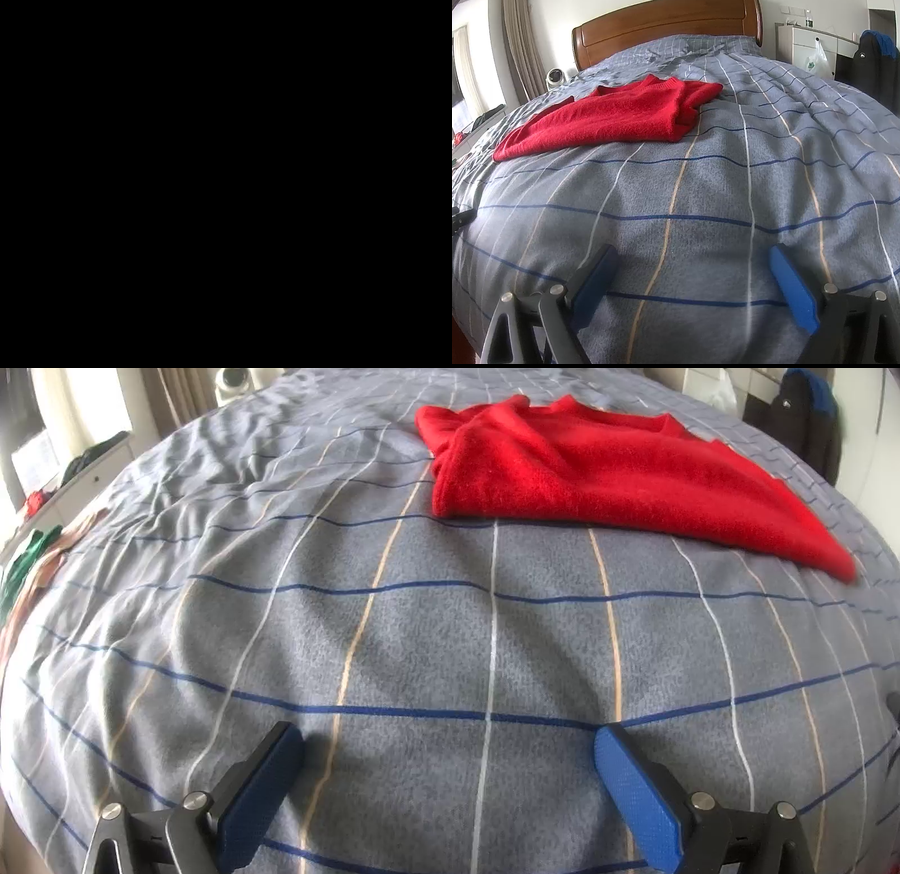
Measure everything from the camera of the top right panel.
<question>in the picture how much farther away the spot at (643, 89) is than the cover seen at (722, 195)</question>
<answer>~23 cm.</answer>
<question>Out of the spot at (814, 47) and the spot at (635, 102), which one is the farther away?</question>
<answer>The spot at (814, 47).</answer>
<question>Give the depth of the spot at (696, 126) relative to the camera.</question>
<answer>~20 cm.</answer>
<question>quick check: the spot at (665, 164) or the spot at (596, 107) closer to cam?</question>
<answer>The spot at (665, 164).</answer>
